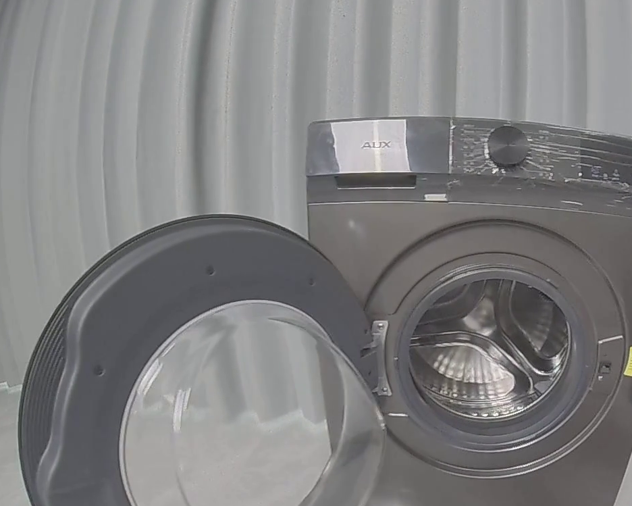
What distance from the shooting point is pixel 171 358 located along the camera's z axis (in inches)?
12.47

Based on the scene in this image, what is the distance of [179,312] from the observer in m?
0.326

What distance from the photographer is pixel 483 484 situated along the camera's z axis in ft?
1.628

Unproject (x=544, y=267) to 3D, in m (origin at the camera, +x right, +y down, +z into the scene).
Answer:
(0.336, 0.007, 0.454)

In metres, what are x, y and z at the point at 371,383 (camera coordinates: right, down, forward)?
(0.077, 0.197, 0.510)

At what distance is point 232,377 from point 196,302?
0.089 meters

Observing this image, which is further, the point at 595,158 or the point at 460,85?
the point at 460,85

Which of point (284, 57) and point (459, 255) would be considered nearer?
point (459, 255)

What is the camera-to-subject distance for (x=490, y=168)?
459 millimetres

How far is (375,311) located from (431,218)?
0.173 m

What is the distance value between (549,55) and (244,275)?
1071mm

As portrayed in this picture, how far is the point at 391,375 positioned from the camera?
55.4 cm

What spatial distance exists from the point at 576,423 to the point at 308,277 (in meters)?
0.512

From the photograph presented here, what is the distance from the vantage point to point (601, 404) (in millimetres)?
414

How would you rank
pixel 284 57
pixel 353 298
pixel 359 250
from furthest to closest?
pixel 284 57
pixel 359 250
pixel 353 298

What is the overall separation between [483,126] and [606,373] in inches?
17.64

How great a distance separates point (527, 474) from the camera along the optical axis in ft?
1.521

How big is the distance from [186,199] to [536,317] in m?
1.123

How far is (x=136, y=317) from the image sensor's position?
0.981 feet

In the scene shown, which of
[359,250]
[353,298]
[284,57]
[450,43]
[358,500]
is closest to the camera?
[358,500]

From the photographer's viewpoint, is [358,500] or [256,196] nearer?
[358,500]

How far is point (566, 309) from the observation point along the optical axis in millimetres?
437

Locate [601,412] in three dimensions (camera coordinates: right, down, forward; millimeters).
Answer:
(474, 256, 413)
